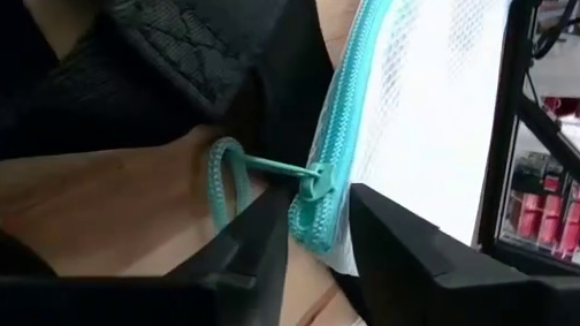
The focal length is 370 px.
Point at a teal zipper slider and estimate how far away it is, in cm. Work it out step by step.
Position in the image: (318, 186)
Edge pixels: (315, 200), (318, 162)
Apparent size = sqrt((318 - 315)**2 + (200 - 162)**2) = 38 px
Actual size ~ 1.1 cm
Depth = focal length * actual size / apparent size = 370 * 1.1 / 38 = 10.7 cm
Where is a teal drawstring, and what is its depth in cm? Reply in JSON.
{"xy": [226, 151], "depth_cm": 10.9}
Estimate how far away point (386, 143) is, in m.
0.15
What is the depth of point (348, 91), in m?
0.12
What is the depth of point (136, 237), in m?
0.09
